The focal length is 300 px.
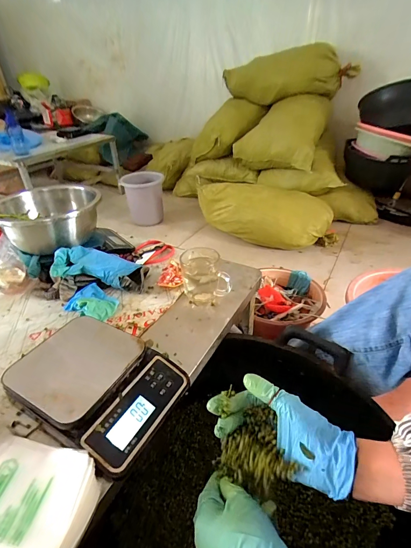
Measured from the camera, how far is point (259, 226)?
1.57 metres

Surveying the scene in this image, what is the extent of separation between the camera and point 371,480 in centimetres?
30.0

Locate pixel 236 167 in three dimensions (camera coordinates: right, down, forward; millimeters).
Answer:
(193, -653, 1850)

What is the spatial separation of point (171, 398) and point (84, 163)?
93.30 inches

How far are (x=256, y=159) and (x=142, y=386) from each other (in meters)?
1.68

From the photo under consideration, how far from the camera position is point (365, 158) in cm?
164.3

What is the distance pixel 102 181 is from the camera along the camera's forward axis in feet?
7.58

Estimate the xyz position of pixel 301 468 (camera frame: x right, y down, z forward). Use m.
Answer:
(0.101, 0.204, 0.316)

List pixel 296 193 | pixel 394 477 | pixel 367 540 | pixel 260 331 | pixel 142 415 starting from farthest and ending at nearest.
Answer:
pixel 296 193, pixel 260 331, pixel 367 540, pixel 142 415, pixel 394 477

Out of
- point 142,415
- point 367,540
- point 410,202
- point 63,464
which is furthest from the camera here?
point 410,202

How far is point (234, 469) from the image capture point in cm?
35.6

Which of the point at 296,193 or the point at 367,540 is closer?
the point at 367,540

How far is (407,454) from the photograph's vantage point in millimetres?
299

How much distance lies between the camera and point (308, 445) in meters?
0.32

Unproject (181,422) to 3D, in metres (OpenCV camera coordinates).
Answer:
(-0.045, 0.276, 0.562)

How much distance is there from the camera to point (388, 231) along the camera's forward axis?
179.2 cm

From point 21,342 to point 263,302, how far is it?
2.407 ft

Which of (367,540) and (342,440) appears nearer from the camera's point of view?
(342,440)

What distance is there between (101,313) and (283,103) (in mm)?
1607

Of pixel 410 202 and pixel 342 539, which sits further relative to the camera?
pixel 410 202

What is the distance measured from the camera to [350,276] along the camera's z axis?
4.644 ft

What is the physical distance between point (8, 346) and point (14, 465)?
0.23m

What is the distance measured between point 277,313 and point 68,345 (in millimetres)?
768
